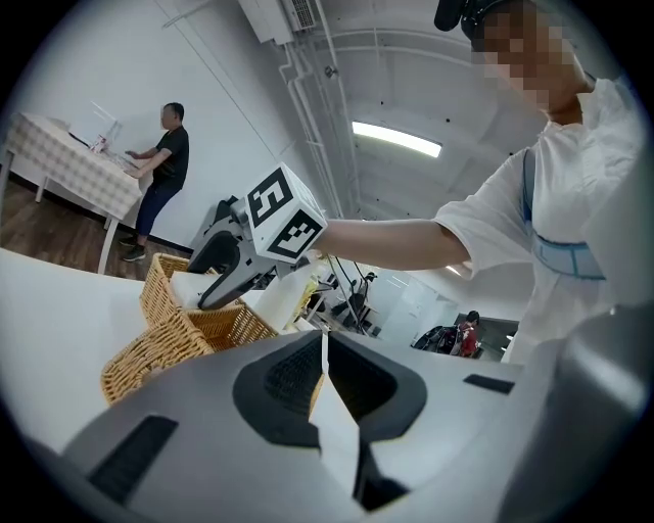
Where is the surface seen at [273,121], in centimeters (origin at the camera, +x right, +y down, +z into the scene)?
(-88.1, -225.7, 195.1)

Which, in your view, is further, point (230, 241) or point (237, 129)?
point (237, 129)

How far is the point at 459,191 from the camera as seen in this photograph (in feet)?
8.21

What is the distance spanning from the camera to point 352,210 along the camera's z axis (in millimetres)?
5441

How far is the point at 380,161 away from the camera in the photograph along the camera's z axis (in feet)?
10.38

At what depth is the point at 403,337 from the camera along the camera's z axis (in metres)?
4.44

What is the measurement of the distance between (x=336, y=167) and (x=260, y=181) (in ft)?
13.17

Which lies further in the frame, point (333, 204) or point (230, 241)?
point (333, 204)

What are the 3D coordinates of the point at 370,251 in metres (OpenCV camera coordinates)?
(0.066, -0.011, 0.230)

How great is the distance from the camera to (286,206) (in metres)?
0.13

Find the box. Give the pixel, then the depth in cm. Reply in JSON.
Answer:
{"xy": [195, 329], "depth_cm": 12.4}

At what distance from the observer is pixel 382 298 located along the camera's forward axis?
194.70 inches

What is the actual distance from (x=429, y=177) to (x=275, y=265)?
382.3cm

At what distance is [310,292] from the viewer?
0.44 meters

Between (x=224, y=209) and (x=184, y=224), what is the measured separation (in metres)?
0.63

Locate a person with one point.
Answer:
(165, 153)

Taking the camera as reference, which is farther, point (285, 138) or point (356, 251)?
point (285, 138)

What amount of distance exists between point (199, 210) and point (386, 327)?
555.2 centimetres

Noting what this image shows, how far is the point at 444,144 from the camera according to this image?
1863 millimetres
